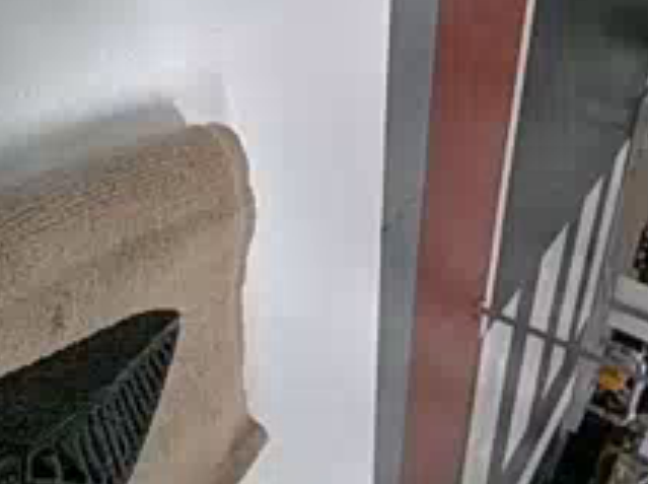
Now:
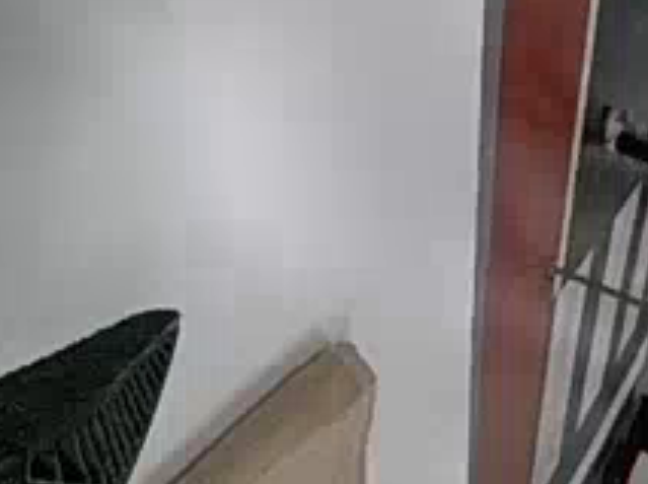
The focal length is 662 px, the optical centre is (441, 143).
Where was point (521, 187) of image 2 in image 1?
[449, 228]
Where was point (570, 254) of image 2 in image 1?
[497, 294]
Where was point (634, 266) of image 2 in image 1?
[560, 306]
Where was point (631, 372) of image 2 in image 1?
[557, 409]
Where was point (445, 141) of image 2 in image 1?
[346, 219]
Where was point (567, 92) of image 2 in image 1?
[496, 132]
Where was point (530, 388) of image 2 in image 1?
[455, 429]
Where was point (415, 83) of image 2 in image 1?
[313, 167]
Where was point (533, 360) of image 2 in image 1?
[459, 402]
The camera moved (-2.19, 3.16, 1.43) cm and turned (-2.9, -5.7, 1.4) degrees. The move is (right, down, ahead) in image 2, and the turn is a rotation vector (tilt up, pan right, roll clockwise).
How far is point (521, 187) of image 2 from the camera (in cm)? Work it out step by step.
In image 1: (449, 228)
Lens distortion: small
Without the rotation = (449, 228) rotated by (2.9, 5.7, -1.4) degrees = (517, 194)
Disparity in y = 194 - 187 = 7 px, too small to triangulate
Depth by eye ≈ 286.4 cm
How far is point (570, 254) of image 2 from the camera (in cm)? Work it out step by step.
In image 1: (497, 294)
Lens distortion: small
Without the rotation = (497, 294) rotated by (2.9, 5.7, -1.4) degrees = (567, 259)
Disparity in y = 259 - 254 = 5 px, too small to triangulate
Depth by eye ≈ 386.9 cm
